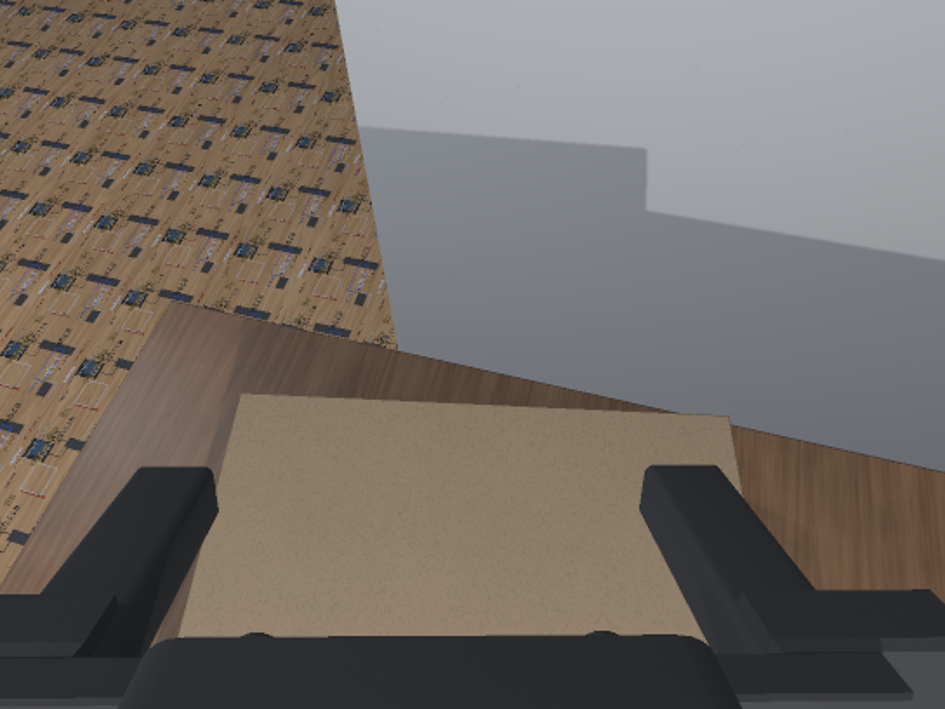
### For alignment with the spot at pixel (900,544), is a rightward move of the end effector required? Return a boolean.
True

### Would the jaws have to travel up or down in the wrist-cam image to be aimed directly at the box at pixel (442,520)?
Down

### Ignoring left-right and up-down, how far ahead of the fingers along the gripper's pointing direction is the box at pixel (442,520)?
5.1 inches

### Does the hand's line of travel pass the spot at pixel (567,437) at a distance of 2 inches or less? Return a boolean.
False

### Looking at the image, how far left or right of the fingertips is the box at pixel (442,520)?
Right 0.2 inches

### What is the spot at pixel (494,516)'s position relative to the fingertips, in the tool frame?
Right 1.1 inches; down 4.0 inches; forward 5.1 inches

